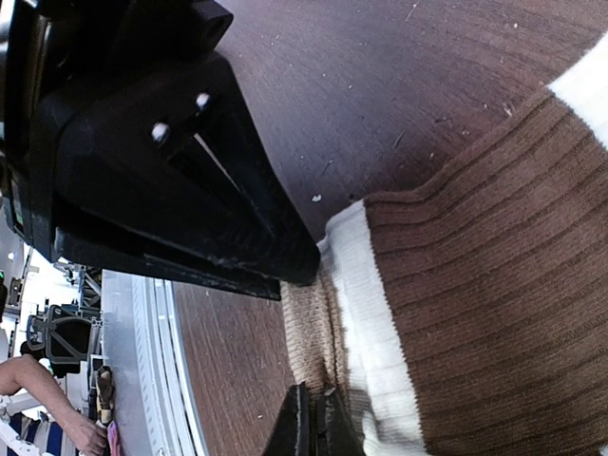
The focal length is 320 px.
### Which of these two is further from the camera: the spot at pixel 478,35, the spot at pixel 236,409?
The spot at pixel 236,409

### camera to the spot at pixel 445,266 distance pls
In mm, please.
73 millimeters

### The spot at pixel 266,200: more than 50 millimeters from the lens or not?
Yes

